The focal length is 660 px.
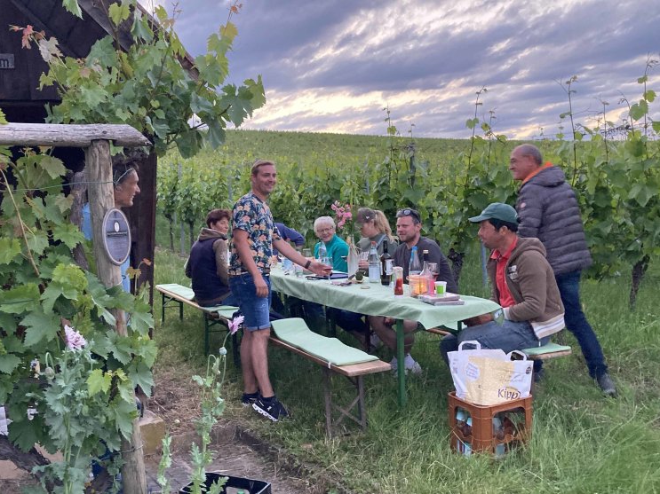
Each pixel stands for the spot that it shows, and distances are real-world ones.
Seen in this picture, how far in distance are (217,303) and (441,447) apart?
313 cm

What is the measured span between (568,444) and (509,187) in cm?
414

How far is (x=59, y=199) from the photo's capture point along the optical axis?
280cm

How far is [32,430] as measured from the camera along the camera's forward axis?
8.87 feet

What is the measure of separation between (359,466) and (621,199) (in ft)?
15.9

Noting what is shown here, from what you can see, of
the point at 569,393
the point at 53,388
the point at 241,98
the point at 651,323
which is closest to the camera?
the point at 53,388

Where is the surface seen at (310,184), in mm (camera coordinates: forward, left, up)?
(10490, 313, 996)

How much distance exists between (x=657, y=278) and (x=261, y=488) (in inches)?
322

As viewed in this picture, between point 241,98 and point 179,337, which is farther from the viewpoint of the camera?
point 179,337

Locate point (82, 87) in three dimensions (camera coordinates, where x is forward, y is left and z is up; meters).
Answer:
(3.55, 1.35, 0.87)

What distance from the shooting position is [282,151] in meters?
44.2

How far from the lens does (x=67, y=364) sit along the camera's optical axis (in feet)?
8.78

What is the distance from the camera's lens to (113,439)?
2760 millimetres

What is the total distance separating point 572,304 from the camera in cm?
496

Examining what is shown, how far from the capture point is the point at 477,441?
3.67 metres

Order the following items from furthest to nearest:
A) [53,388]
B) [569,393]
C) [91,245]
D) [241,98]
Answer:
[569,393]
[241,98]
[91,245]
[53,388]

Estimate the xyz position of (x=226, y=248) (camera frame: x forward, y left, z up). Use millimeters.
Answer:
(6139, 975, -17)

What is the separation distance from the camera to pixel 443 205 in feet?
26.5

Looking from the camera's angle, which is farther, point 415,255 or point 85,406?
point 415,255

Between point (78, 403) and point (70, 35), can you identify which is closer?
point (78, 403)

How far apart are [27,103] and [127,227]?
2.60 meters

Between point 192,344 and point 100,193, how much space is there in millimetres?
3953

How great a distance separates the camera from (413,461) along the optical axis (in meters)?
3.65
